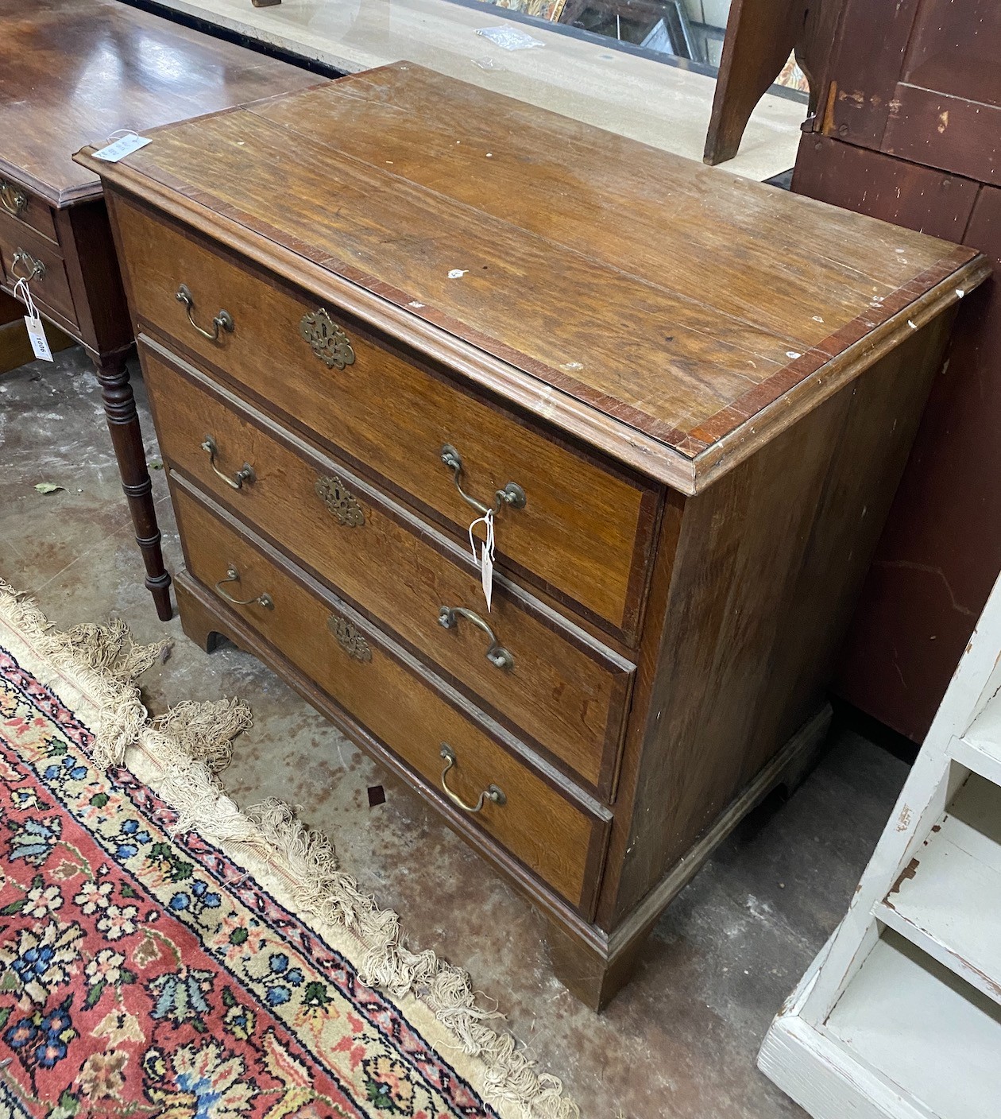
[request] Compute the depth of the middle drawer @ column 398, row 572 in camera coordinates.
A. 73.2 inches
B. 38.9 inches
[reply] A
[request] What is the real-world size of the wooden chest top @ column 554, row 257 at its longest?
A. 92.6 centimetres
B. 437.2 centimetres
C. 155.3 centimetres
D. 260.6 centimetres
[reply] A
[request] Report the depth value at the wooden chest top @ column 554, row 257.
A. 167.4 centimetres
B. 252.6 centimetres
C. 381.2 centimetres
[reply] A
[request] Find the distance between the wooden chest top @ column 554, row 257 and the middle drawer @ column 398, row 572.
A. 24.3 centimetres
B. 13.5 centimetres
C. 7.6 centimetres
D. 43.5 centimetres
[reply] D
